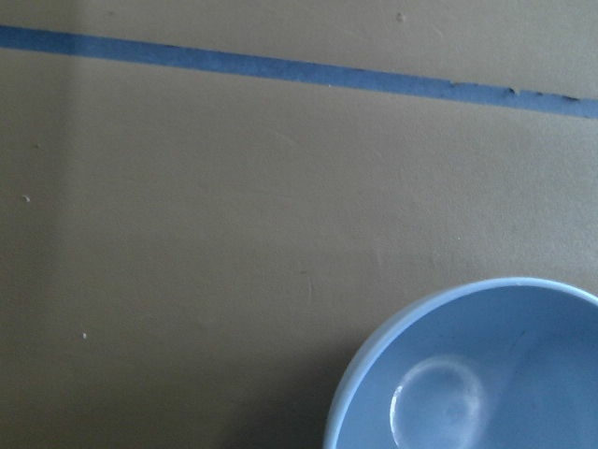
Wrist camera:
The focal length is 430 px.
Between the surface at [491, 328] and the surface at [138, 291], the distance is 0.152 meters.
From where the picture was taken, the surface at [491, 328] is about 0.183 meters away.
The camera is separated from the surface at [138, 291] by 0.190 meters.
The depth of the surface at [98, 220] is 0.189 meters.
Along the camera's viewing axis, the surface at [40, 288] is 0.185 meters out.
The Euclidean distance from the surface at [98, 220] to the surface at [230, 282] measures 0.063 meters.
